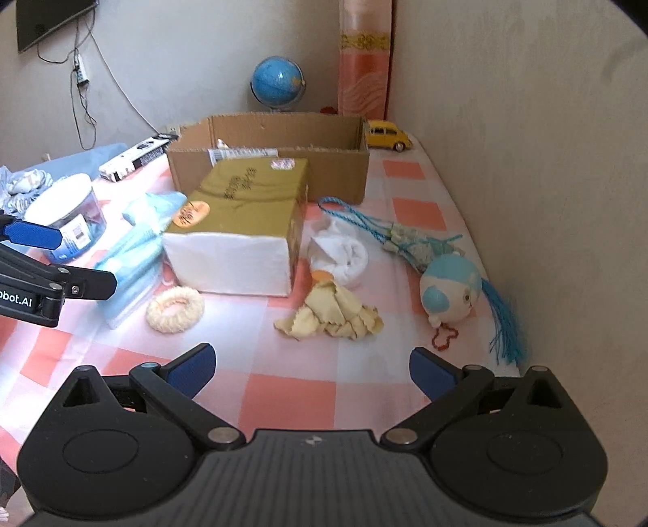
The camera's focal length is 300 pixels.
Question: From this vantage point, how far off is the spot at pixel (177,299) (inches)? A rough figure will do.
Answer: Its depth is about 9 in.

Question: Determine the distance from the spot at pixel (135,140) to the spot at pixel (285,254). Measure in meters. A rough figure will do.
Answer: Estimated: 1.58 m.

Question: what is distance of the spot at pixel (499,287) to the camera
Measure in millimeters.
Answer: Roughly 236 mm.

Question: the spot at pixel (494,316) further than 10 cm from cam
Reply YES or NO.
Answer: YES

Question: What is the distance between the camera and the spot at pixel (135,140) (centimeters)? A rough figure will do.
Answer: Somewhere near 127 cm.

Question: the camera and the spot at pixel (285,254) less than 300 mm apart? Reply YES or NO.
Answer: YES

